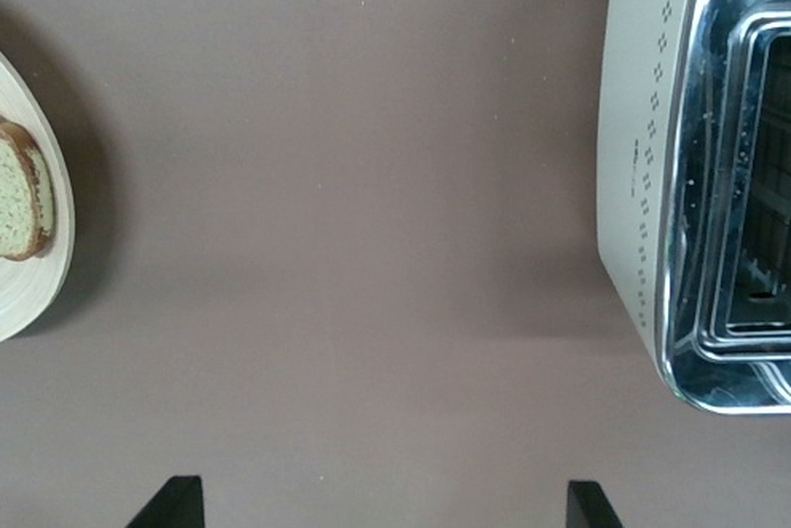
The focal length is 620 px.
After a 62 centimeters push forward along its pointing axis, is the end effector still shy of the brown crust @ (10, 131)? no
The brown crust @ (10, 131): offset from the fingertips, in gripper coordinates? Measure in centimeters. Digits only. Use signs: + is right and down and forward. -27.3, -12.3, 27.0
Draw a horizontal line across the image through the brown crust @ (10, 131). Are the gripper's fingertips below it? yes
